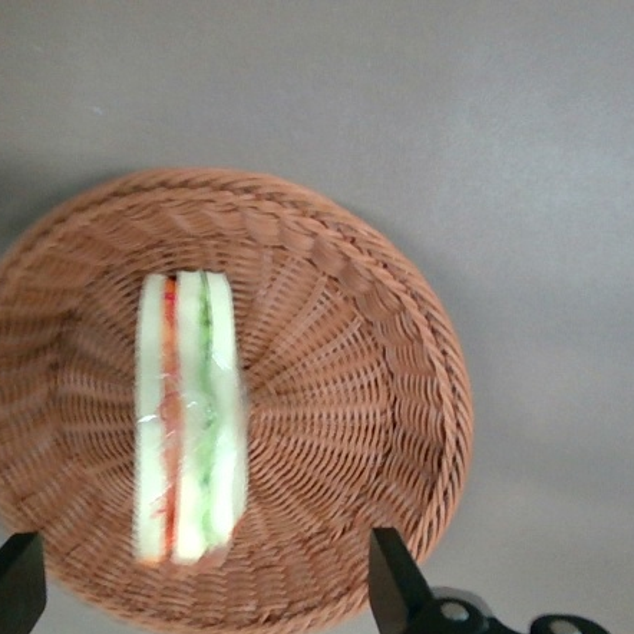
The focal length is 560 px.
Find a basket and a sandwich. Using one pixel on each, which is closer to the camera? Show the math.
Basket: at (350, 359), depth ≈ 33.6 cm
Sandwich: at (188, 416), depth ≈ 27.8 cm
Compare the depths: 27.8 < 33.6
Closer to the camera: sandwich
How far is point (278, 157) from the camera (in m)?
0.32
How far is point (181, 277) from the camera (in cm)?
30.7
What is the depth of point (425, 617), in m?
0.11
